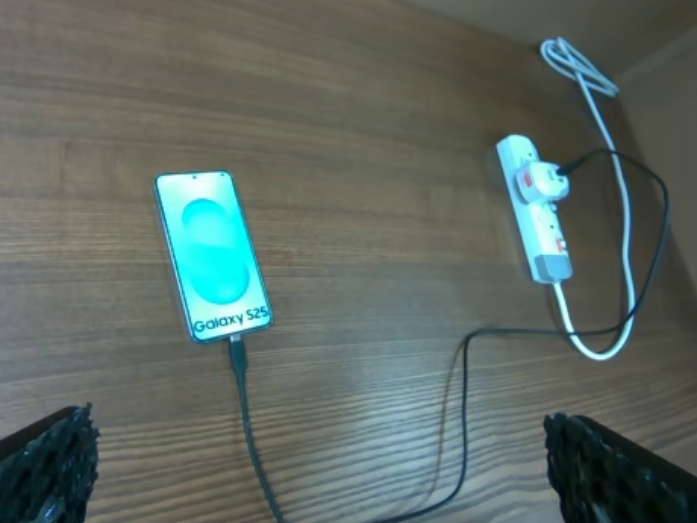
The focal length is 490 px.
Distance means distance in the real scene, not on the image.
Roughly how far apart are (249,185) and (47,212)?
0.553 ft

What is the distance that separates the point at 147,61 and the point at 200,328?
25.3cm

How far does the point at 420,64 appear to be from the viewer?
65.9 centimetres

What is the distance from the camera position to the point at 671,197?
2.900ft

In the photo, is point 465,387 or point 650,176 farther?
point 650,176

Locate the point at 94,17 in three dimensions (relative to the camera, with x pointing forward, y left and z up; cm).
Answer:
(42.9, 22.8, 21.9)

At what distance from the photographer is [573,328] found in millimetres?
639

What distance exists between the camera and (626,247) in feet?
2.544

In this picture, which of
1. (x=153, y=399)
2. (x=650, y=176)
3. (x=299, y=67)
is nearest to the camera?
(x=153, y=399)

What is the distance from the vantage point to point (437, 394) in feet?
1.613

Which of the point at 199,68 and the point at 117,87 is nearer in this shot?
the point at 117,87

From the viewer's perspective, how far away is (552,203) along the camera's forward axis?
66.7 cm

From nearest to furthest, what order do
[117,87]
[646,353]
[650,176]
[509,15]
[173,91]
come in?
[117,87] → [173,91] → [646,353] → [509,15] → [650,176]

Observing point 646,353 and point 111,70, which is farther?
point 646,353

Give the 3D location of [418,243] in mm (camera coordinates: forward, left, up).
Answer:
(546, -77, 20)

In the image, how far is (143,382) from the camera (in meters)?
0.354

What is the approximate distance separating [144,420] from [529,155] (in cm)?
57.2

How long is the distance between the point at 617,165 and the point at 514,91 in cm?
23.9

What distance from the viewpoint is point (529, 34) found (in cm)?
81.0

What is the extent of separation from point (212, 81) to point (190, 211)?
149 millimetres

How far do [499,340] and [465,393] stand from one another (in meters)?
0.095

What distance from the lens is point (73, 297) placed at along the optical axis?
34.8 centimetres

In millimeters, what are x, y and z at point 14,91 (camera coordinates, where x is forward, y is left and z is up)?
(372, 262, 133)
